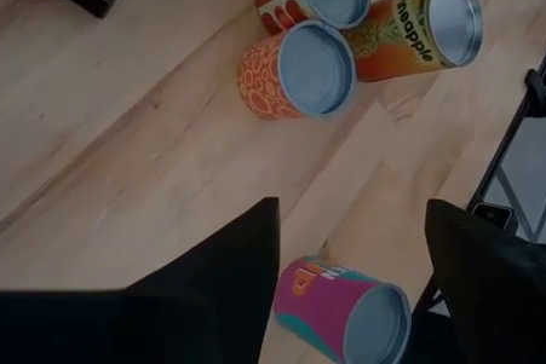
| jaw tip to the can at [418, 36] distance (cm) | 20 |
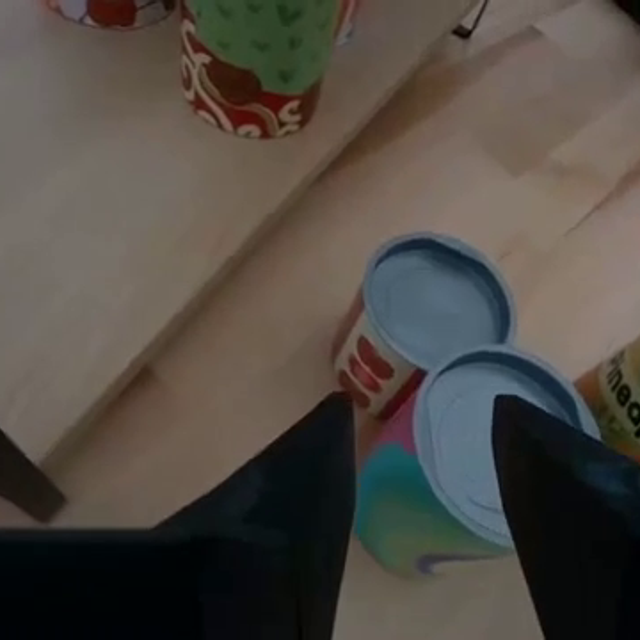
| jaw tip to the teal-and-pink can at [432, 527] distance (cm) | 7 |
